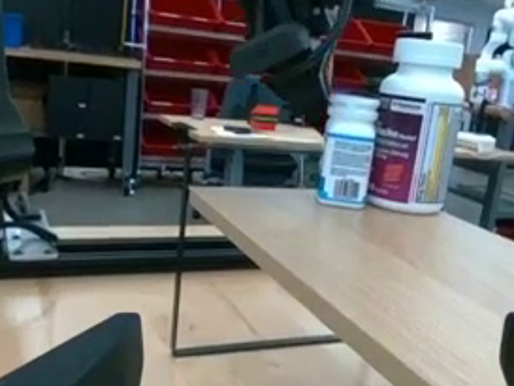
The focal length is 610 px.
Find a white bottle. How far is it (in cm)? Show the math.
Pixel: (354, 108)
Edges: (325, 147), (371, 154)
Apparent size = sqrt((371 - 325)^2 + (154 - 147)^2) = 47 px
Real size ≈ 3.5 cm
Depth = focal length * real size / apparent size = 610 * 3.5 / 47 = 45.4 cm
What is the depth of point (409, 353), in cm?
23.6
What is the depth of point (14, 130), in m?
0.607
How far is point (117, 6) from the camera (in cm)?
373.1
